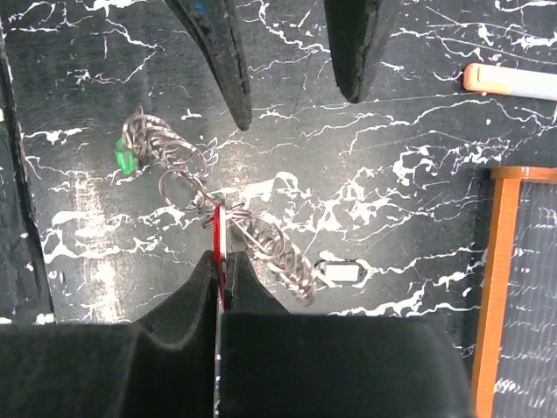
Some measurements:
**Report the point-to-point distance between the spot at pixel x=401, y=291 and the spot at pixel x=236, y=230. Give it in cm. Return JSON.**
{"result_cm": 17.2}

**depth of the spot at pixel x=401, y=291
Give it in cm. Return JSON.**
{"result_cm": 37.0}

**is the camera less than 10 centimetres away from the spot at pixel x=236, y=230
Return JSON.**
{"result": false}

